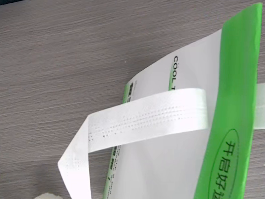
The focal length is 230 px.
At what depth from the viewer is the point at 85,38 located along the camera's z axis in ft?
1.46

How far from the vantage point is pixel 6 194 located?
0.40 m

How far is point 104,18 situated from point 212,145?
363 mm

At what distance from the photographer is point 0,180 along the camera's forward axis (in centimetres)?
40.2

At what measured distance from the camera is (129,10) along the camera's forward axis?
0.45 m

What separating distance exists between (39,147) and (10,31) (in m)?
0.23

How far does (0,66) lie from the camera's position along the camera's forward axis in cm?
44.6

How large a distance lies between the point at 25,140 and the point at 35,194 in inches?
3.84

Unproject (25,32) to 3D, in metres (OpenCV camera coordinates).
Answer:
(-0.221, -0.128, 0.457)

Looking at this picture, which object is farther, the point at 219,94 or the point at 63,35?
the point at 63,35

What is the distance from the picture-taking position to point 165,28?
1.434 ft

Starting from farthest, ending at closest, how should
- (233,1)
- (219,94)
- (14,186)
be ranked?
(233,1) > (14,186) > (219,94)

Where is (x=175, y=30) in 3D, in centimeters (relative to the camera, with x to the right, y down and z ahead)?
(7.7, -11.8, 43.5)

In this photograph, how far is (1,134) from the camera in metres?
0.42

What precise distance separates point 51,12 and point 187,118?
15.78 inches

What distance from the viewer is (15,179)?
1.316 ft

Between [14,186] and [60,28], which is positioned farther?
[60,28]
